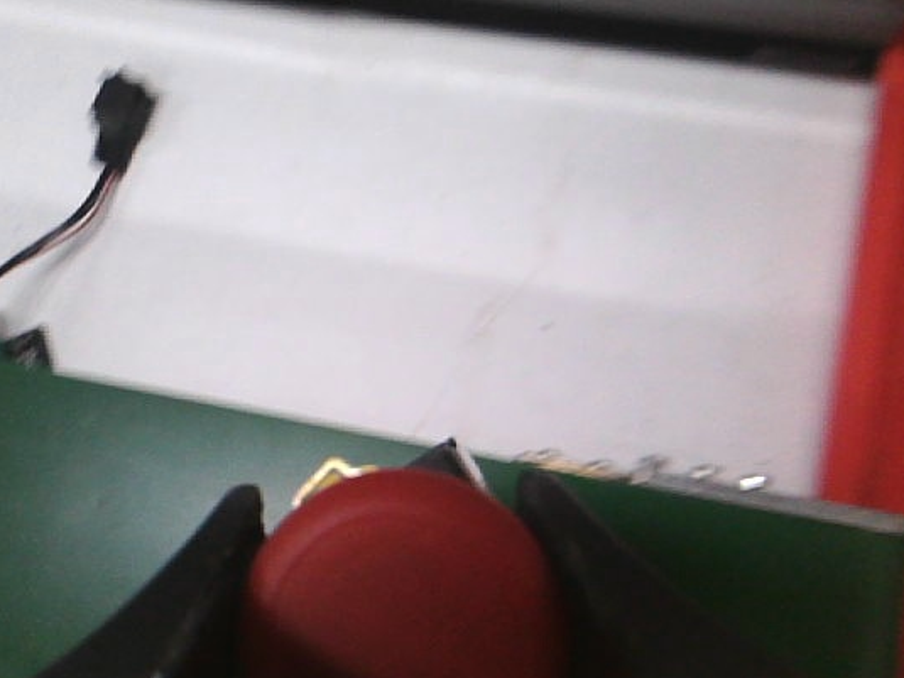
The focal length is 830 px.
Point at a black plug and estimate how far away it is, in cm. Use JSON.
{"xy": [103, 137], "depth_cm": 35.5}
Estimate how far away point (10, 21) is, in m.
0.387
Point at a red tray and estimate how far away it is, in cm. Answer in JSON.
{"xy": [882, 322], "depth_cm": 29.7}
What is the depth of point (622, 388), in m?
0.307
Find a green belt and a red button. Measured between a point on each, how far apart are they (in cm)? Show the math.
Green belt: at (0, 491), depth ≈ 25.8 cm
Red button: at (402, 604), depth ≈ 8.4 cm
Gap across the image ≈ 12.2 cm
Depth gap = 25.8 - 8.4 = 17.4 cm
Total distance = √(gap across the image² + depth gap²) = √(12.2² + 17.4²) = 21.3 cm
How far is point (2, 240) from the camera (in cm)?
35.6
